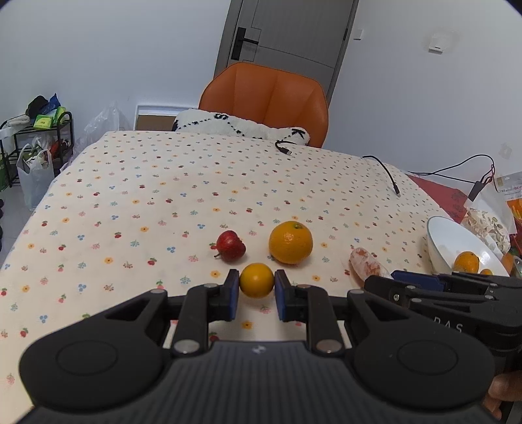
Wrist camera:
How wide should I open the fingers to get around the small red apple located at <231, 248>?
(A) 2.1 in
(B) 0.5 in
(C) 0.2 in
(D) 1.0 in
D
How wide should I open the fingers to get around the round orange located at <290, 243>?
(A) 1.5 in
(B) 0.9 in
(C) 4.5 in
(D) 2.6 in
A
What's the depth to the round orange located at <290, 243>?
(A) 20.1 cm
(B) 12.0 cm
A
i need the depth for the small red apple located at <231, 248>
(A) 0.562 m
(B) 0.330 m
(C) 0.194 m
C
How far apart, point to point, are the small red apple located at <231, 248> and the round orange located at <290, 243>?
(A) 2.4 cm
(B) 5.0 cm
B
